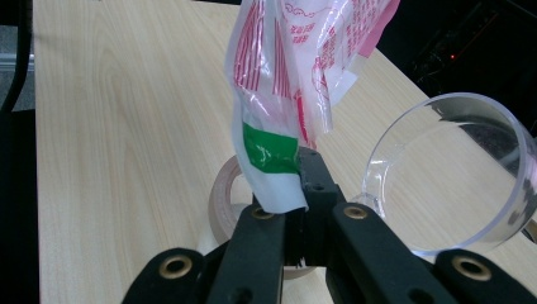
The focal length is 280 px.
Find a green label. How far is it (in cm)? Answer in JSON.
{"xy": [271, 148], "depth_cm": 8.1}
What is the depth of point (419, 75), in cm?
179.0
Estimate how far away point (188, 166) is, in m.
0.27
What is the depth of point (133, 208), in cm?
22.4
